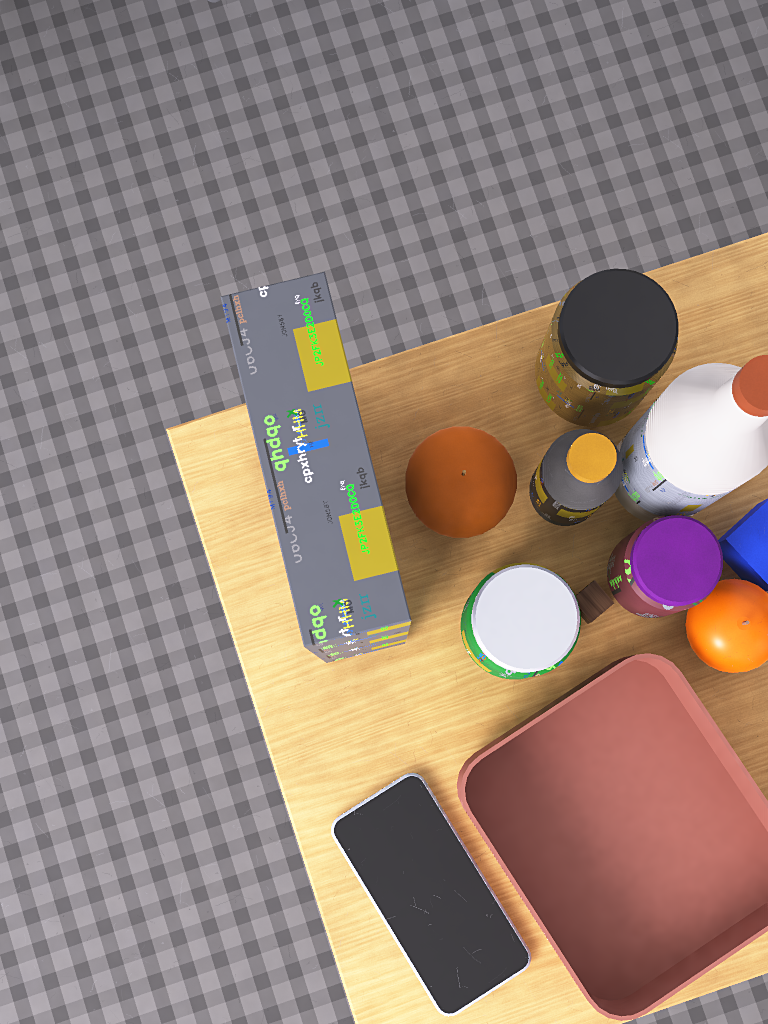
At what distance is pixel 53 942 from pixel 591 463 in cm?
127.1

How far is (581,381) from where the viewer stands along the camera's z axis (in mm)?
960

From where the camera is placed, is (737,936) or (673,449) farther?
(737,936)

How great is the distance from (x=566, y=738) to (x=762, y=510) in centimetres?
21.1

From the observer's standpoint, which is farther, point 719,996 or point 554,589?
point 719,996

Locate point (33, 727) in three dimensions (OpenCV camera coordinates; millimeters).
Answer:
(-463, 285, 1936)

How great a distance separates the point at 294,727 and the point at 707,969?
12.77 inches

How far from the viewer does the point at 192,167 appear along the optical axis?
2.037m

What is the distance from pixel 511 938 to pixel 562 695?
0.564 feet

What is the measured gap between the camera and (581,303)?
948 millimetres

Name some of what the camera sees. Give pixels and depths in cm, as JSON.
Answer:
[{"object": "jar", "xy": [606, 347], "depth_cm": 94.4}]

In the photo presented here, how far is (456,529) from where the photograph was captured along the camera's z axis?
1.011 m

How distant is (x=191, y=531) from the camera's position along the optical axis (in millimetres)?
1970

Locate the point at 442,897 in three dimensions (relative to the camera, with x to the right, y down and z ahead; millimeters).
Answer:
(41, 269, 1022)

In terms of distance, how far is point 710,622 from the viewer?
1.001 meters

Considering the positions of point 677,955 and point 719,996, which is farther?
point 719,996

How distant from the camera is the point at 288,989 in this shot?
189.1 cm

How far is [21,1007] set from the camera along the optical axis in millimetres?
1889
